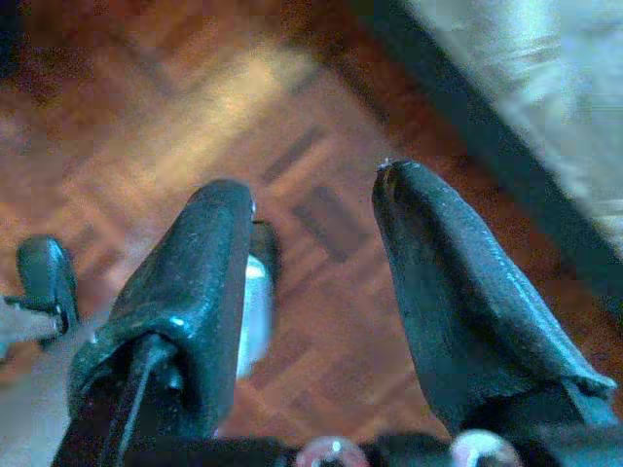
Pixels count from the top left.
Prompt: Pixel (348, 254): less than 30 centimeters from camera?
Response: No

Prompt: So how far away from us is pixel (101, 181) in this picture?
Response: I'd estimate 63.8 centimeters.

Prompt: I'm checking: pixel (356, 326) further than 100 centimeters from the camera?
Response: No

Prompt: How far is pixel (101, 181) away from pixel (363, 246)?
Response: ~45.1 centimeters

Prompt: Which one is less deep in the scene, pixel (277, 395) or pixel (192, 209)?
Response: Pixel (192, 209) is nearer the lens.

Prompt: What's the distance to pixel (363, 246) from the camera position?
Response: It's 67.5 centimeters away.

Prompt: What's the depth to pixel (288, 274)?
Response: Roughly 67.2 centimeters from the viewpoint.

